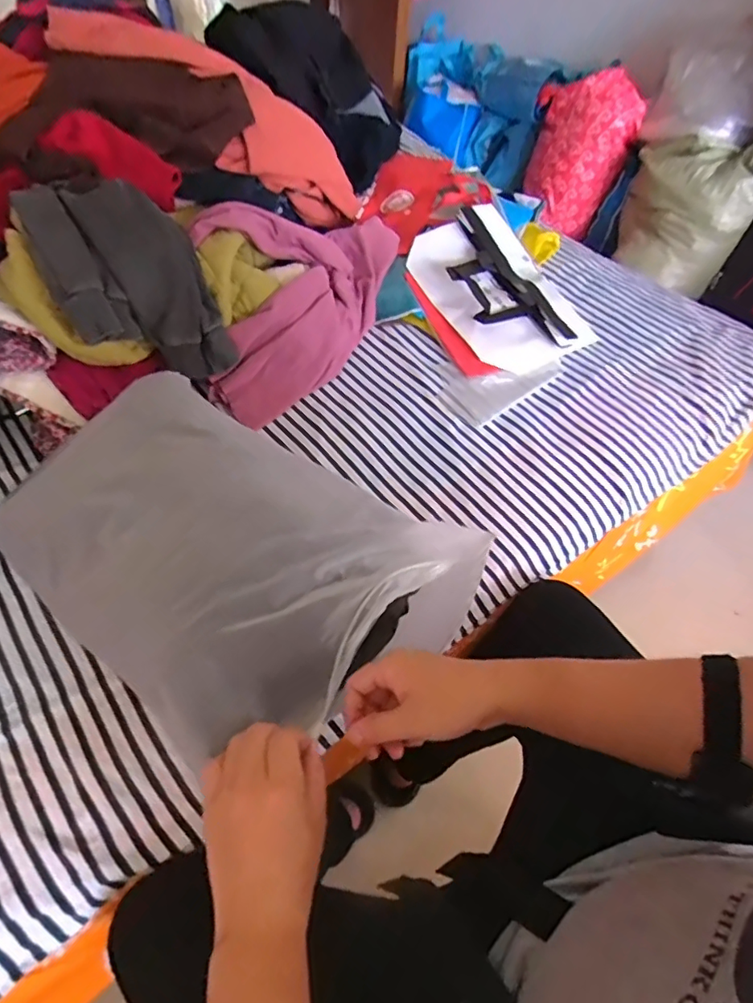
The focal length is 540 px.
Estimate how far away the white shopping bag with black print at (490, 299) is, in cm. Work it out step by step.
Edges: (432, 228), (538, 370)
Actual size ≈ 32.0 cm
Size in pixels = sqrt((538 - 432)^2 + (370 - 228)^2) = 177 px
Distance = focal length * actual size / size in pixels = 540 * 32.0 / 177 = 97.6 cm
